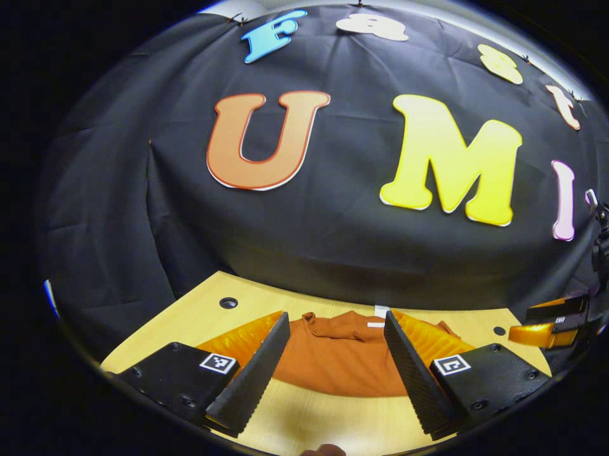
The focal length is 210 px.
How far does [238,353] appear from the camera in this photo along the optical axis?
0.303ft

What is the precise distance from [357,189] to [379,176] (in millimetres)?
51

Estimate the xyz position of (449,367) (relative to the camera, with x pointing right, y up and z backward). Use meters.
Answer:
(0.059, -0.071, -0.051)

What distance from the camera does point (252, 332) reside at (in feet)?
0.395

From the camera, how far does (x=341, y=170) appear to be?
1.195 ft

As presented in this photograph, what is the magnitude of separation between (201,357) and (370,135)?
16.30 inches

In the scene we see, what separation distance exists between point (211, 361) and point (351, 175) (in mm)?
372

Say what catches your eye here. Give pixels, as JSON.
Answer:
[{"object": "table", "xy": [320, 417]}, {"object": "garment", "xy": [339, 357]}]

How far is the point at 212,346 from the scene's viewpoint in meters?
0.095

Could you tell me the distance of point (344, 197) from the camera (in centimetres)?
37.9

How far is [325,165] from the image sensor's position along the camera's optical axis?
370 mm

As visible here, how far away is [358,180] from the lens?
363 mm

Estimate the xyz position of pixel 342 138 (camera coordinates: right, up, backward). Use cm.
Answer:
(6.5, 19.4, -34.7)

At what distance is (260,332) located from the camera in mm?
122
